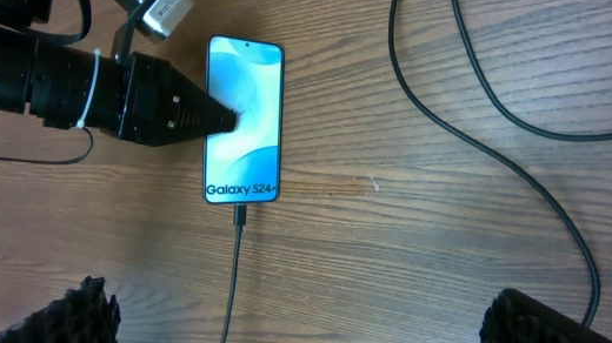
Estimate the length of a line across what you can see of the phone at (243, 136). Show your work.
Real size ~ 15.9 cm
Edge pixels: (241, 202), (246, 40)
Size in pixels = sqrt((246 - 241)**2 + (202 - 40)**2) = 162 px
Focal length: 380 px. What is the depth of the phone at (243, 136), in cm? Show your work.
Depth = focal length * real size / size in pixels = 380 * 15.9 / 162 = 37.3 cm
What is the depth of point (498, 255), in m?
0.302
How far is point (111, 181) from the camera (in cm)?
52.1
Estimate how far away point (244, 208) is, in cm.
39.6
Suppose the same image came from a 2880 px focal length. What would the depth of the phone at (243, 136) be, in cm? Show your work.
Depth = focal length * real size / size in pixels = 2880 * 15.9 / 162 = 282.7 cm
